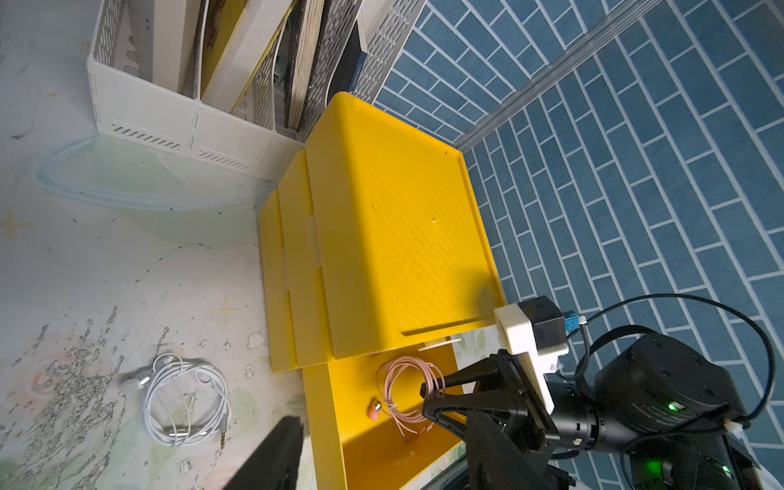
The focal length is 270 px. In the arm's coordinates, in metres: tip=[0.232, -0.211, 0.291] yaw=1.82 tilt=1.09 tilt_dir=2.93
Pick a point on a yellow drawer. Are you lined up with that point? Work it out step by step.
Yellow drawer: at (326, 423)
Spot straight below the gripper: (209, 410)
Gap right in the picture ≈ 0.075 m
Gap up in the picture ≈ -0.010 m
Picture right, in the arm's axes = (cos(yaw), sin(yaw)) = (cos(1.82), sin(1.82)) = (-0.247, 0.969)
Picture up, in the arm's axes = (-sin(yaw), cos(yaw)) = (-0.969, -0.247)
Move = gap right × picture right + gap up × picture up = 0.075 × (-0.247, 0.969) + (-0.010) × (-0.969, -0.247) = (-0.009, 0.075) m
Target = tip + move = (0.232, -0.211) + (-0.009, 0.075) = (0.223, -0.136) m
Length of the move = √((-0.009)² + 0.075²) = 0.076 m
Lined up (within 0.02 m)? 0.076 ≥ 0.02, so no
